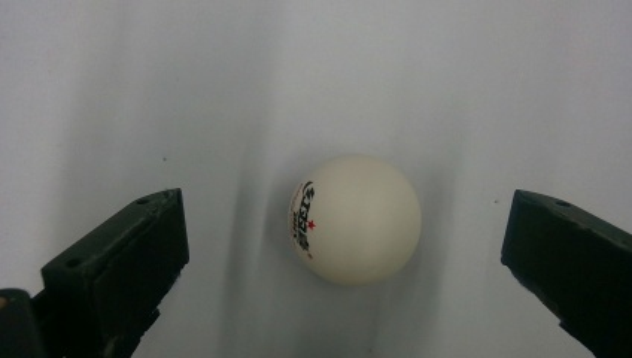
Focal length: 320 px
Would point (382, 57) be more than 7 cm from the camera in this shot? Yes.
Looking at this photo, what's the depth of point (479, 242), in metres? 0.121 m.
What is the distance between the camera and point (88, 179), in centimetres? 12.6 cm.
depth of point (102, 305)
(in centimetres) 5.8 cm.
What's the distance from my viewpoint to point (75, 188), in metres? 0.126 m.
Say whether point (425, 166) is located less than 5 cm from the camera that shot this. No.
